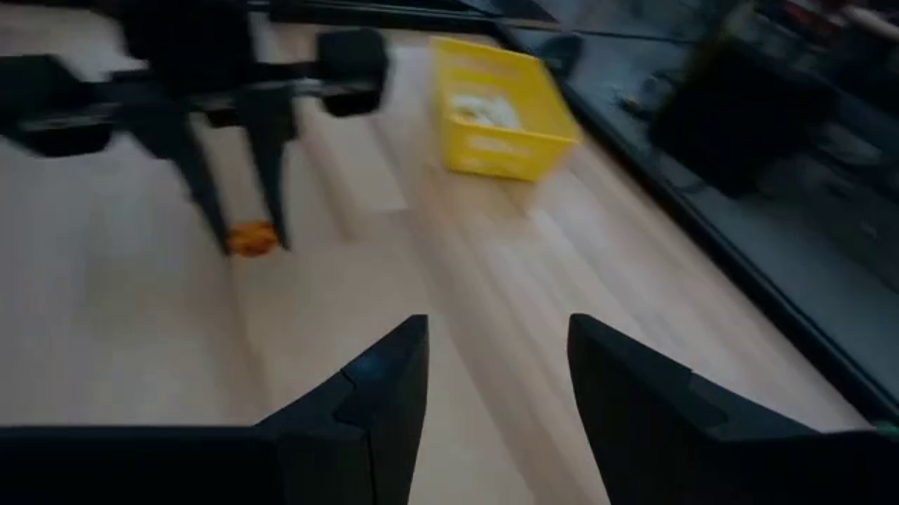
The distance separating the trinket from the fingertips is 0.165 m.
